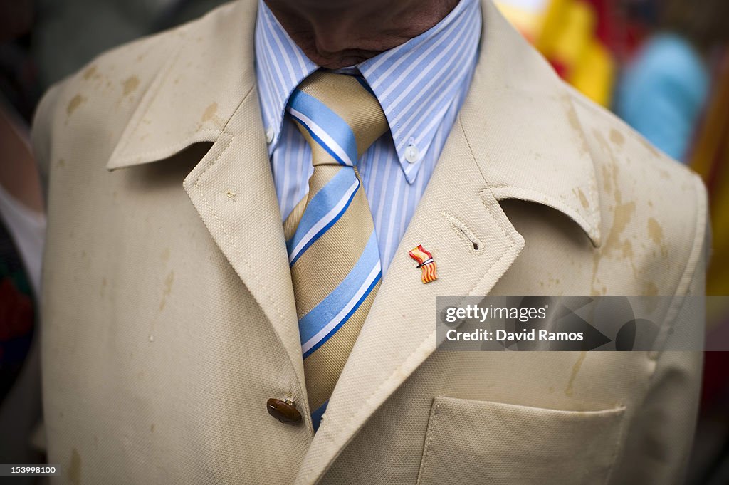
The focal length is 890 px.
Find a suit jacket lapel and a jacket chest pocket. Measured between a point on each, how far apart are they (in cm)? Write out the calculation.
Suit jacket lapel: at (250, 223), depth ≈ 59.0 cm
Jacket chest pocket: at (518, 444), depth ≈ 61.0 cm
Difference across the image ≈ 23.6 cm
Depth difference = 61.0 - 59.0 = 2.0 cm
Total distance = √(difference across the image² + depth difference²) = √(23.6² + 2.0²) = 23.7 cm
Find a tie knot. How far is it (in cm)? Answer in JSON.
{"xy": [337, 117], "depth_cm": 61.0}
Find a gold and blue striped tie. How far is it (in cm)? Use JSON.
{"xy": [333, 226], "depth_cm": 59.2}
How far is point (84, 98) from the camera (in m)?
0.710
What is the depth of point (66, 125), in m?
0.703
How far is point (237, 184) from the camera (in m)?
0.602
